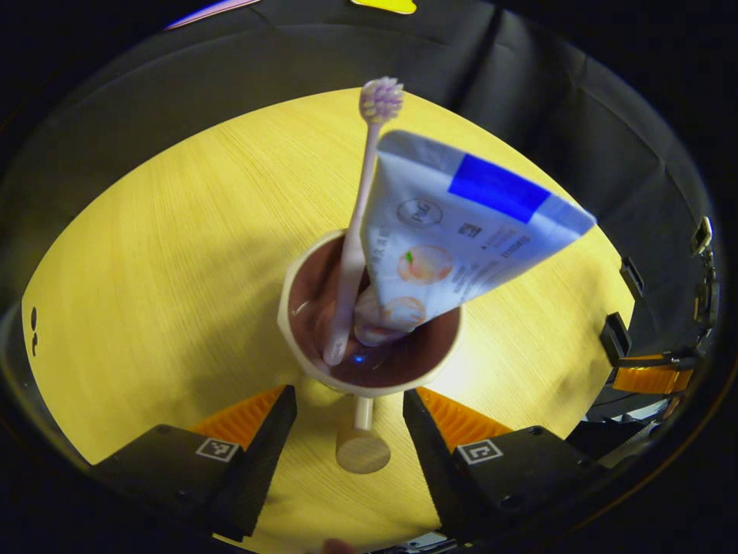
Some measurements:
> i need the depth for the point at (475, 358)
Roughly 197 mm.
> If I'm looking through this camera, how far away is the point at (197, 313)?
179 mm.
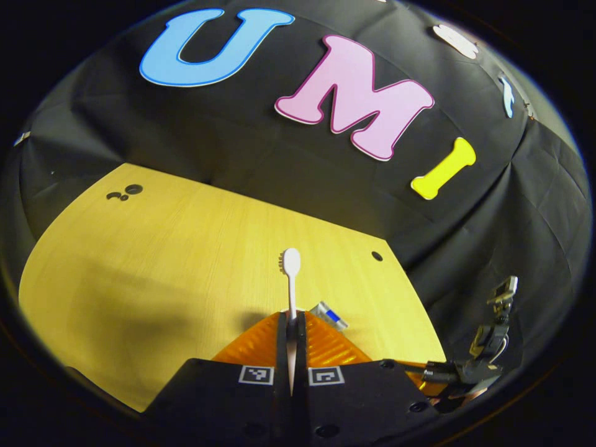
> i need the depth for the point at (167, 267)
Roughly 303 mm.
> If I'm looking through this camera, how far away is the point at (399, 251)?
871 mm.
